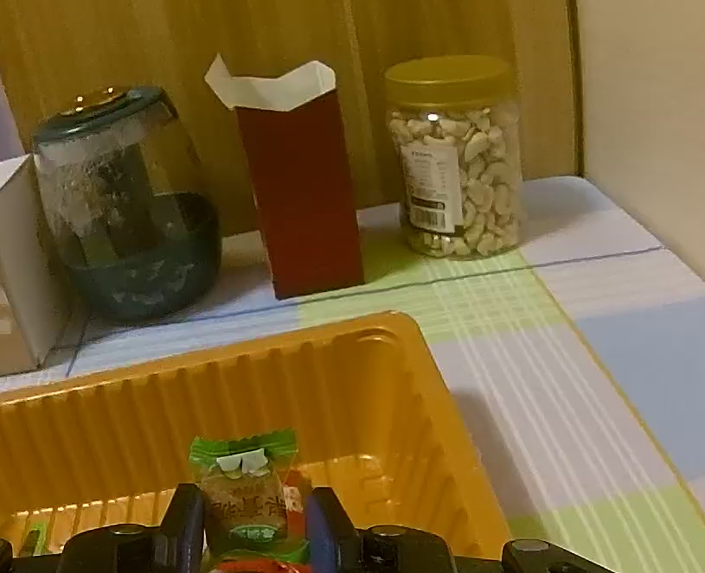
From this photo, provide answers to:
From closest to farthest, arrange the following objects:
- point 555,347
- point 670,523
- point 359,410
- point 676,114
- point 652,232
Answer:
point 670,523, point 359,410, point 555,347, point 676,114, point 652,232

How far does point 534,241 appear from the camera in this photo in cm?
50.2

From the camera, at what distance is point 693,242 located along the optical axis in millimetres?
438

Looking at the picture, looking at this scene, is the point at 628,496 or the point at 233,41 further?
the point at 233,41

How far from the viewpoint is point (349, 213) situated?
1.460 ft

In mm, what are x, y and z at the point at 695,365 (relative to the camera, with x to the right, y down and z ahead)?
(206, 41, 347)

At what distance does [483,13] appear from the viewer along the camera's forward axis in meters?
0.523

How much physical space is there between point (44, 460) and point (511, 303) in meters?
0.307

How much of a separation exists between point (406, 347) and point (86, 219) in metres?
0.247

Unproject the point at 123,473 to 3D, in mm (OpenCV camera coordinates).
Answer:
(-118, 97, 312)

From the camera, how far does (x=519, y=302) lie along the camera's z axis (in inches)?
16.87

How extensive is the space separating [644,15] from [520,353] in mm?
280

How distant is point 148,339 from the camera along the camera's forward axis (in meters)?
0.452

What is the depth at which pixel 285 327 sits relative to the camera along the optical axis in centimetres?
44.1

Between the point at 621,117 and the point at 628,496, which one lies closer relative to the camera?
the point at 628,496

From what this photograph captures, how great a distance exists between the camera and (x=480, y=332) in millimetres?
407

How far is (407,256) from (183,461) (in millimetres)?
255

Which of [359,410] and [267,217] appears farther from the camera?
[267,217]

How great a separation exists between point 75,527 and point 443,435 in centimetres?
19.8

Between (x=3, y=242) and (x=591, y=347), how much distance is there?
0.394 meters

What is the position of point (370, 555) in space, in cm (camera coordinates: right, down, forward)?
(0.4, 4.0, 9.2)

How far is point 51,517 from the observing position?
305mm

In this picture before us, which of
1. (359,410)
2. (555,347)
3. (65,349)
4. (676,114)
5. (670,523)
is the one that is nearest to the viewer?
(670,523)
